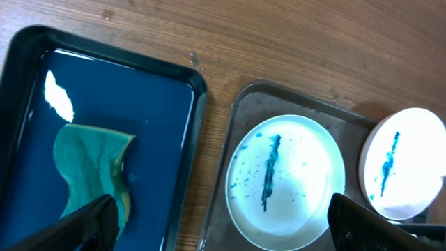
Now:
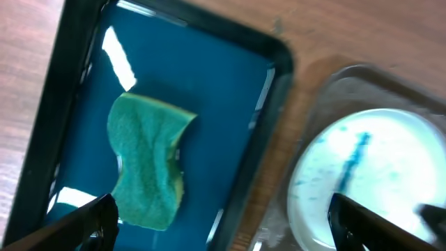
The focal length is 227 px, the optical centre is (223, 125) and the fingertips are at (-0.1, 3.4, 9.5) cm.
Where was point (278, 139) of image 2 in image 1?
[208, 148]
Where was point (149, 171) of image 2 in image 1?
[96, 188]
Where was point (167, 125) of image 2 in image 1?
[109, 146]
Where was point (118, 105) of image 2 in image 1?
[63, 134]
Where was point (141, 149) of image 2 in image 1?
[87, 169]
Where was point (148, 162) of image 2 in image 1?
[94, 180]
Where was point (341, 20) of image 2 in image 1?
[242, 51]
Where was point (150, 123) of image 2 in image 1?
[94, 146]
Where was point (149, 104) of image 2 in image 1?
[91, 131]
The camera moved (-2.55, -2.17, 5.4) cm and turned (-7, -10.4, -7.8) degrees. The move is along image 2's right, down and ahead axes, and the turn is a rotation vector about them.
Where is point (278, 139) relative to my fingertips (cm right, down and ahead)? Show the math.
In image 1: (208, 148)
Lens distortion: small
Corrected for the turn = (208, 148) rotated by (7, 10.4, 7.8) degrees = (248, 121)
Disparity in x = 248 − 278 = -30 px
Pixels from centre = 248 − 223 = 25 px
Depth = (focal length × move right − pixels from centre × move ahead) ÷ disparity = (227 × (-2.55) − 25 × 5.4) ÷ (-30) = (-578.85 − 135) ÷ (-30) = -713.85 ÷ (-30) = 23.8 cm
Right of the camera = (x − centre x) × depth ÷ focal length = (278 − 223) × 23.8 ÷ 227 = 5.8 cm
Down from the camera = (y − centre y) × depth ÷ focal length = (139 − 125) × 23.8 ÷ 227 = 1.5 cm
Offset = (right, down, depth) − fingertips = (5.8, 1.5, 23.8) − (-0.1, 3.4, 9.5) = (5.9, -1.9, 14.3) cm
Between the fingers? no
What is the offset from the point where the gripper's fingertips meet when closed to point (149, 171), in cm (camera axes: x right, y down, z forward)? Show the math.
In image 1: (96, 188)
Lens distortion: small
Corrected for the turn = (96, 188) rotated by (7, 10.4, 7.8) degrees = (143, 142)
Disparity in y = 142 − 171 = -29 px
Pixels from centre = 142 − 125 = 17 px
Depth = (focal length × move down − pixels from centre × move ahead) ÷ disparity = (227 × (-2.17) − 17 × 5.4) ÷ (-29) = (-492.59 − 91.8) ÷ (-29) = -584.39 ÷ (-29) = 20.2 cm
Right of the camera = (x − centre x) × depth ÷ focal length = (149 − 223) × 20.2 ÷ 227 = -6.6 cm
Down from the camera = (y − centre y) × depth ÷ focal length = (171 − 125) × 20.2 ÷ 227 = 4.1 cm
Offset = (right, down, depth) − fingertips = (-6.6, 4.1, 20.2) − (-0.1, 3.4, 9.5) = (-6.5, 0.7, 10.7) cm
Between the fingers? no
